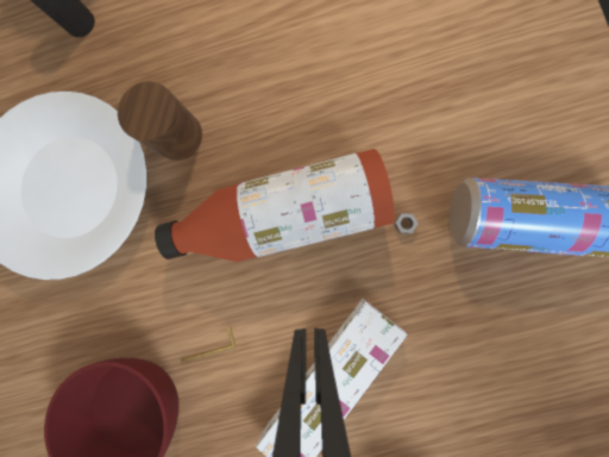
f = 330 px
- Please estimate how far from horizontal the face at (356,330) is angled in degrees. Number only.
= 0
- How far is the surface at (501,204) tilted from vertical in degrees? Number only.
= 83
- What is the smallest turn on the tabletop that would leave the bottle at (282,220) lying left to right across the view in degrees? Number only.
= 14
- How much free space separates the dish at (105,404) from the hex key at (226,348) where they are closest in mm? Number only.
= 15
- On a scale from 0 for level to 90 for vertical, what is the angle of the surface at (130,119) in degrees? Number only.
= 0
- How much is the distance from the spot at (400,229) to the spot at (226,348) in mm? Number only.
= 180
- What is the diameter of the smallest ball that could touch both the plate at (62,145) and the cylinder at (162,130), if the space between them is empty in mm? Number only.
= 4
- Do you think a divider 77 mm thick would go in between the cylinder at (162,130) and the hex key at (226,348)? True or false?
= True
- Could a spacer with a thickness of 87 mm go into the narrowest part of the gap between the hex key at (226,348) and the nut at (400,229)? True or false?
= True
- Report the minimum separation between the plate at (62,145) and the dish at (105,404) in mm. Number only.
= 76
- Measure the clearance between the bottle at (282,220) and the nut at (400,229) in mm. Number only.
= 10
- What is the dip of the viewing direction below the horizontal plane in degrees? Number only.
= 83
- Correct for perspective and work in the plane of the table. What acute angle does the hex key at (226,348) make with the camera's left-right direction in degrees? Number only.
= 17
